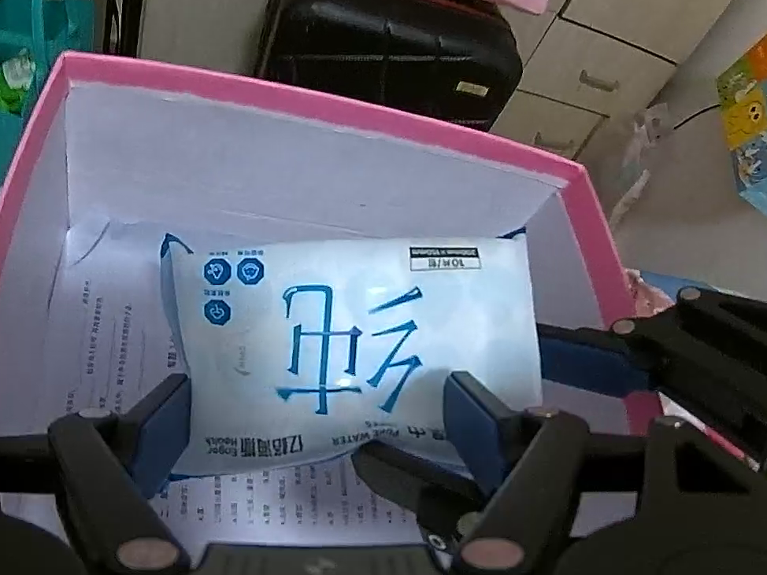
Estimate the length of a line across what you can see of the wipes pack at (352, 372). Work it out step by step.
Real size ≈ 6.0 cm
Edge pixels: (347, 240), (356, 447)
Size in the image = sqrt((356 - 347)^2 + (447 - 240)^2) = 207 px
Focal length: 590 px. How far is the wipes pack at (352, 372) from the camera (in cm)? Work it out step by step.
Depth = focal length * real size / size in the image = 590 * 6.0 / 207 = 17.1 cm
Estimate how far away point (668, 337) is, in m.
0.149
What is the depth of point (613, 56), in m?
1.021
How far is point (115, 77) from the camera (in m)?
0.184
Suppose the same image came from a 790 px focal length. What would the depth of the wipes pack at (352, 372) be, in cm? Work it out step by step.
Depth = focal length * real size / size in the image = 790 * 6.0 / 207 = 22.9 cm
